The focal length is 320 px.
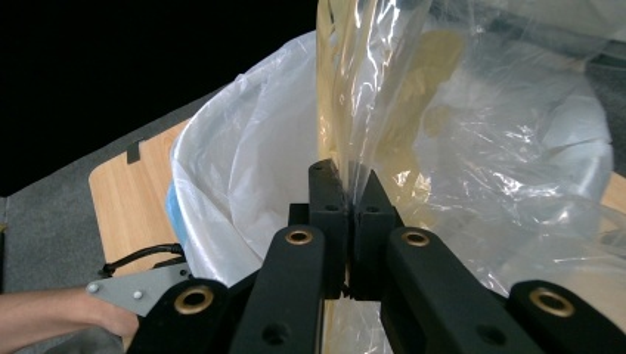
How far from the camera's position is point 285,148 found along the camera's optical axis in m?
0.198

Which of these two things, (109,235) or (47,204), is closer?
(109,235)

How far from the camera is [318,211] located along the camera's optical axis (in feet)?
0.260

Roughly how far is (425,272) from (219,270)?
0.317 ft

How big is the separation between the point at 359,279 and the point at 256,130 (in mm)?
126

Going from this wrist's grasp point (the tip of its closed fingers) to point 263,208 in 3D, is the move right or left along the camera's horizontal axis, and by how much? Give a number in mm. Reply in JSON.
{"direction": "left", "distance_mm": 35}

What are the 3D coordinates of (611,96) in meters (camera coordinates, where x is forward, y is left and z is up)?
(1.228, -1.152, 0.309)

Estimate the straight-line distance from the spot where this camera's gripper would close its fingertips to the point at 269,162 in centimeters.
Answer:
8.4

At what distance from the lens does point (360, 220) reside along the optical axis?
3.10 inches

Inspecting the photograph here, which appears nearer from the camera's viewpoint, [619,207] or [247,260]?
[247,260]

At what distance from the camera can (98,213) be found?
482 millimetres

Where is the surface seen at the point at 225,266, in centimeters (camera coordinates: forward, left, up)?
(13.5, 3.7, -3.8)

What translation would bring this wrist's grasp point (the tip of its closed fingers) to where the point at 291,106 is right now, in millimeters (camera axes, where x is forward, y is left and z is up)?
(87, 22, 50)

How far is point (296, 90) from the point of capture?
0.200 meters

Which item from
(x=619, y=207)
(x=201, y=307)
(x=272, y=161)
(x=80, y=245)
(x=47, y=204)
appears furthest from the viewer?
(x=47, y=204)

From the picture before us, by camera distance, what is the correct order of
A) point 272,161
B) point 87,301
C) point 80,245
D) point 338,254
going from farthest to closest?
point 80,245 → point 87,301 → point 272,161 → point 338,254

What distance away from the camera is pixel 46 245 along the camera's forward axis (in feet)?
3.960

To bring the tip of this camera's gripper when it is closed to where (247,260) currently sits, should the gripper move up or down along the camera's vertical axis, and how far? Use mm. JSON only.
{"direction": "down", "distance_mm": 30}

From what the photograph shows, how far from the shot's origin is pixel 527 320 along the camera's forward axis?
5.4 cm

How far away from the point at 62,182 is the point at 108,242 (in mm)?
1243

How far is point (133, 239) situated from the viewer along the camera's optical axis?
0.443m

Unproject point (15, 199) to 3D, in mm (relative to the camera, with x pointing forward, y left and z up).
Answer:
(1370, 1276, -100)

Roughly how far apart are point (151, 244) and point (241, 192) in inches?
13.03

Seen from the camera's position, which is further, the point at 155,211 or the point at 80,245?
the point at 80,245

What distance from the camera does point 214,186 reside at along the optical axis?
7.03 inches

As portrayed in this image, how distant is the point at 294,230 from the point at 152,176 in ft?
1.629
